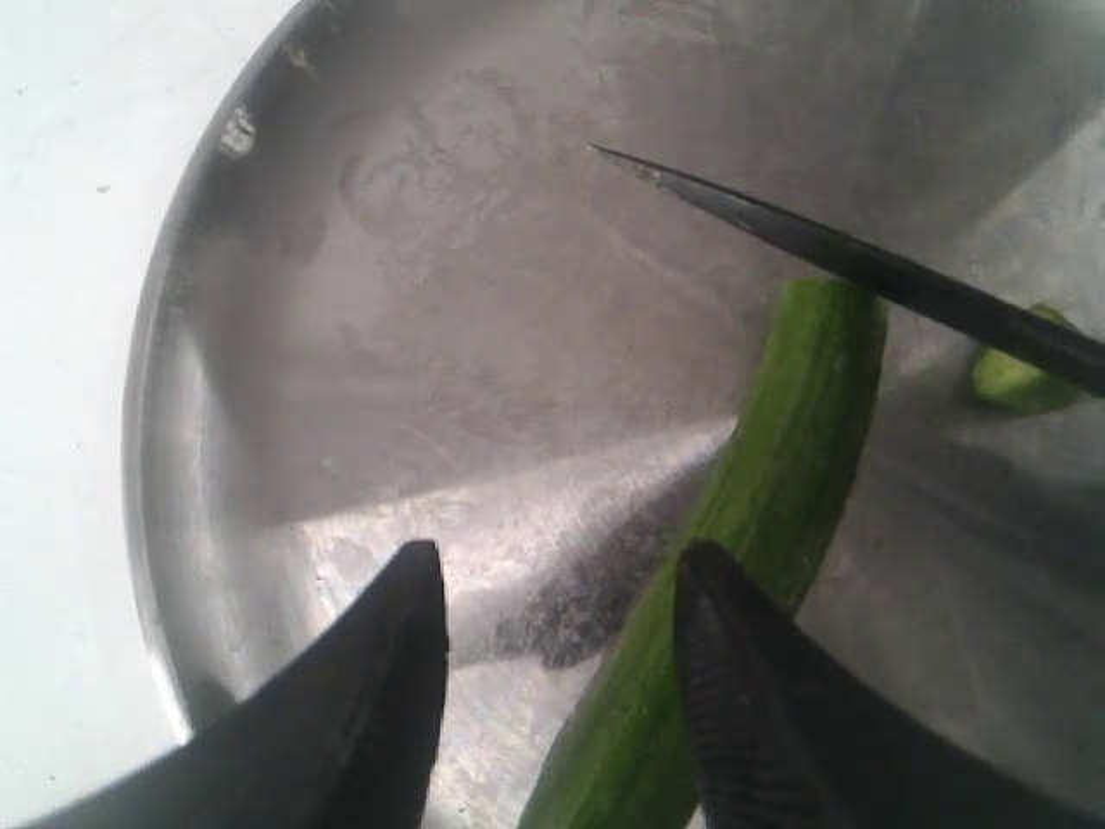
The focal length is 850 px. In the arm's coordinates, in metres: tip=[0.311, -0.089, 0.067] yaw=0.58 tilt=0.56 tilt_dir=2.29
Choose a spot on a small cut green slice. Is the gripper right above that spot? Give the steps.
Small cut green slice: pixel (1021, 379)
Where the gripper would land: (578, 585)
Offset right in the image ≈ 0.082 m
Offset up in the image ≈ 0.039 m
Image right, in the arm's axes = (cos(yaw), sin(yaw)) = (cos(0.58), sin(0.58)) = (0.836, 0.548)
Image up, in the arm's axes = (-sin(yaw), cos(yaw)) = (-0.548, 0.836)
Move = offset right × image right + offset up × image up = 0.082 × (0.836, 0.548) + 0.039 × (-0.548, 0.836) = (0.047, 0.078) m
Goal = tip + move = (0.311, -0.089) + (0.047, 0.078) = (0.358, -0.011) m
Distance to move = √(0.047² + 0.078²) = 0.091 m
Lined up (within 0.02 m)? 0.091 ≥ 0.02, so no
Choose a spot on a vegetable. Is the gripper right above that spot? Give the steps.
Vegetable: pixel (776, 468)
Where the gripper would land: (578, 585)
Offset right in the image ≈ 0.035 m
Offset up in the image ≈ 0.021 m
Image right, in the arm's axes = (cos(yaw), sin(yaw)) = (cos(0.58), sin(0.58)) = (0.836, 0.548)
Image up, in the arm's axes = (-sin(yaw), cos(yaw)) = (-0.548, 0.836)
Move = offset right × image right + offset up × image up = 0.035 × (0.836, 0.548) + 0.021 × (-0.548, 0.836) = (0.018, 0.037) m
Goal = tip + move = (0.311, -0.089) + (0.018, 0.037) = (0.329, -0.052) m
Distance to move = √(0.018² + 0.037²) = 0.041 m
Lined up (within 0.02 m)? 0.041 ≥ 0.02, so no
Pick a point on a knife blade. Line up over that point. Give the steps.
Knife blade: pixel (831, 256)
Where the gripper would land: (578, 585)
Offset right in the image ≈ 0.052 m
Offset up in the image ≈ 0.066 m
Image right, in the arm's axes = (cos(yaw), sin(yaw)) = (cos(0.58), sin(0.58)) = (0.836, 0.548)
Image up, in the arm's axes = (-sin(yaw), cos(yaw)) = (-0.548, 0.836)
Move = offset right × image right + offset up × image up = 0.052 × (0.836, 0.548) + 0.066 × (-0.548, 0.836) = (0.007, 0.084) m
Goal = tip + move = (0.311, -0.089) + (0.007, 0.084) = (0.318, -0.005) m
Distance to move = √(0.007² + 0.084²) = 0.084 m
Already lined up (within 0.02 m)? 0.084 ≥ 0.02, so no
